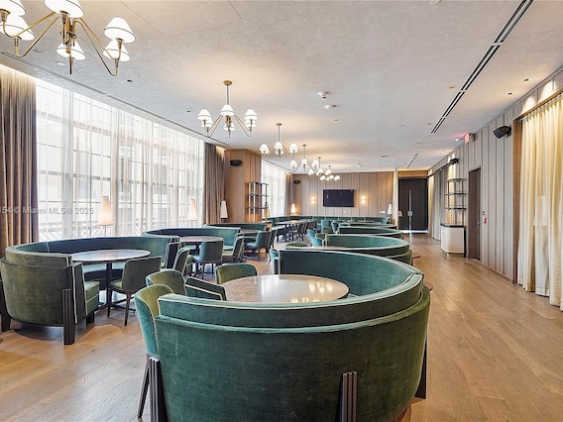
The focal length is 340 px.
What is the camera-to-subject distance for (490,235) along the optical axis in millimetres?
7566

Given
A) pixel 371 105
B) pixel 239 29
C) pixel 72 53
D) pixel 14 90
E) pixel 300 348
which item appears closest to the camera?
pixel 300 348

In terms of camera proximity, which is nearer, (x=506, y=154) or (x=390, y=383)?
(x=390, y=383)

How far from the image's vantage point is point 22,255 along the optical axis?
11.9 feet

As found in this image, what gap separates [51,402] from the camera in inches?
96.5

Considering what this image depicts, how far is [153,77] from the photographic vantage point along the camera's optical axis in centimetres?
492

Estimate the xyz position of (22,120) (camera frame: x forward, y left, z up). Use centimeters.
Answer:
(480, 360, 126)

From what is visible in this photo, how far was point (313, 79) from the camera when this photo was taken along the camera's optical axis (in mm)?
4950

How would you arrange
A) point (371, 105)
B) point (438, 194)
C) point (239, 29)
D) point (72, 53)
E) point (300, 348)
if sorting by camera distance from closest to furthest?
point (300, 348), point (72, 53), point (239, 29), point (371, 105), point (438, 194)

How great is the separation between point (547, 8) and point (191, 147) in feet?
25.4

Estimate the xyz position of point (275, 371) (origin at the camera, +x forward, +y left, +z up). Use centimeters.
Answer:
(151, 3, -71)

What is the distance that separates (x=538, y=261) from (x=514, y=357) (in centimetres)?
285

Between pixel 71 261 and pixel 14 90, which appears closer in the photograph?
pixel 71 261

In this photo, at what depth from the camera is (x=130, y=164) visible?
7030 millimetres

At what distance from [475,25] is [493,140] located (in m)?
4.74

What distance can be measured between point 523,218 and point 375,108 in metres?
3.18

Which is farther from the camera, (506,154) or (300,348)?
(506,154)

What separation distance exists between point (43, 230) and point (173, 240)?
1.91 metres

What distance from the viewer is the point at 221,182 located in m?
10.5

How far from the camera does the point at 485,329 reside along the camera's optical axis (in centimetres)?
394

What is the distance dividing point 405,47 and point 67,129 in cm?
526

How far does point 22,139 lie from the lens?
189 inches

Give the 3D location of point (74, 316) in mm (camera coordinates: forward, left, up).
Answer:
(3579, 2143, -1095)
